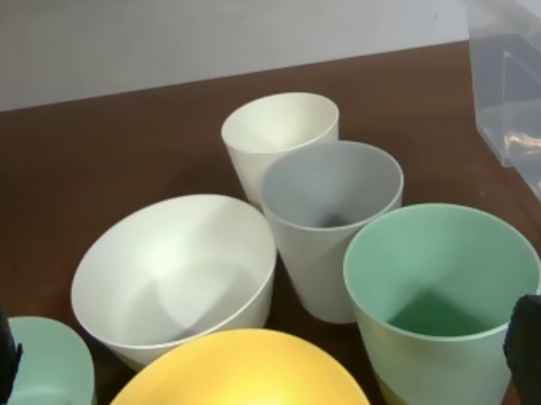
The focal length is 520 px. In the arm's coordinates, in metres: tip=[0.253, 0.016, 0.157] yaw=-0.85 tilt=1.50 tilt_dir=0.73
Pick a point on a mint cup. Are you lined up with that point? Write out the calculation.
Mint cup: at (441, 263)
Going straight down, the gripper lands: below the image
Offset right in the image ≈ 0.067 m
Offset up in the image ≈ 0.125 m
Image right, in the arm's axes = (cos(yaw), sin(yaw)) = (cos(-0.85), sin(-0.85)) = (0.660, -0.751)
Image up, in the arm's axes = (-sin(yaw), cos(yaw)) = (0.751, 0.660)
Move = offset right * image right + offset up * image up = 0.067 * (0.660, -0.751) + 0.125 * (0.751, 0.660) = (0.138, 0.032) m
New position = tip + move = (0.253, 0.016) + (0.138, 0.032) = (0.391, 0.048) m
Distance to move = sqrt(0.138^2 + 0.032^2) = 0.142 m
Lined up (within 0.02 m)? 0.142 >= 0.02, so no
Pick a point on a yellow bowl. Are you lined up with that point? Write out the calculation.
Yellow bowl: at (249, 378)
Going straight down, the gripper lands: below the image
Offset right in the image ≈ -0.032 m
Offset up in the image ≈ 0.089 m
Image right, in the arm's axes = (cos(yaw), sin(yaw)) = (cos(-0.85), sin(-0.85)) = (0.660, -0.751)
Image up, in the arm's axes = (-sin(yaw), cos(yaw)) = (0.751, 0.660)
Move = offset right * image right + offset up * image up = -0.032 * (0.660, -0.751) + 0.089 * (0.751, 0.660) = (0.046, 0.083) m
New position = tip + move = (0.253, 0.016) + (0.046, 0.083) = (0.299, 0.099) m
Distance to move = sqrt(0.046^2 + 0.083^2) = 0.095 m
Lined up (within 0.02 m)? 0.095 >= 0.02, so no
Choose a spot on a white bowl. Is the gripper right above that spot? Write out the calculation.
White bowl: at (177, 268)
Going straight down, the gripper lands: below the image
Offset right in the image ≈ -0.091 m
Offset up in the image ≈ 0.198 m
Image right, in the arm's axes = (cos(yaw), sin(yaw)) = (cos(-0.85), sin(-0.85)) = (0.660, -0.751)
Image up, in the arm's axes = (-sin(yaw), cos(yaw)) = (0.751, 0.660)
Move = offset right * image right + offset up * image up = -0.091 * (0.660, -0.751) + 0.198 * (0.751, 0.660) = (0.089, 0.199) m
New position = tip + move = (0.253, 0.016) + (0.089, 0.199) = (0.342, 0.215) m
Distance to move = sqrt(0.089^2 + 0.199^2) = 0.218 m
Lined up (within 0.02 m)? 0.218 >= 0.02, so no
